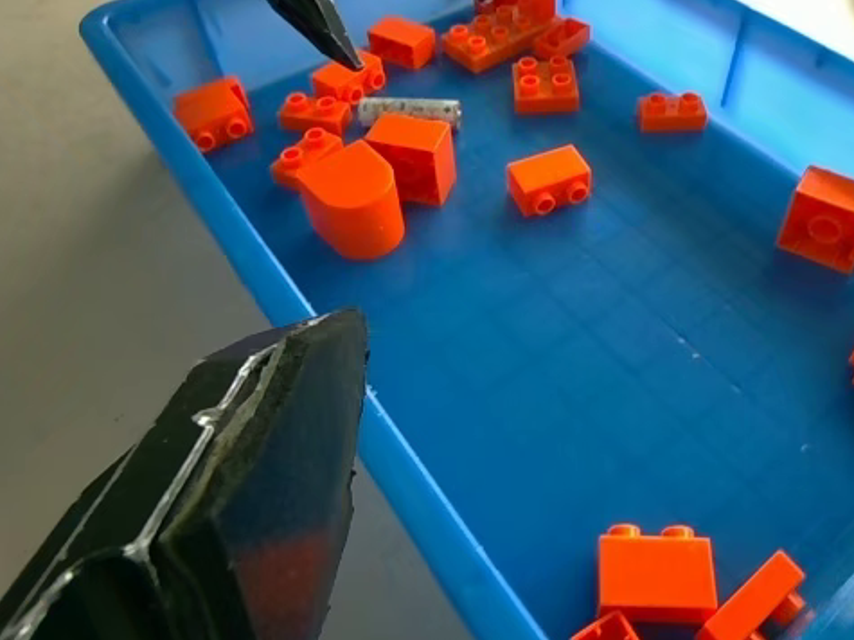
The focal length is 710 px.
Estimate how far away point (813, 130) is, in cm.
29.4
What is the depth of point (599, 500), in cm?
21.5
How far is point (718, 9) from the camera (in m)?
0.311
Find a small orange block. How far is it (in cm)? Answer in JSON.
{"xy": [552, 178], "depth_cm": 28.8}
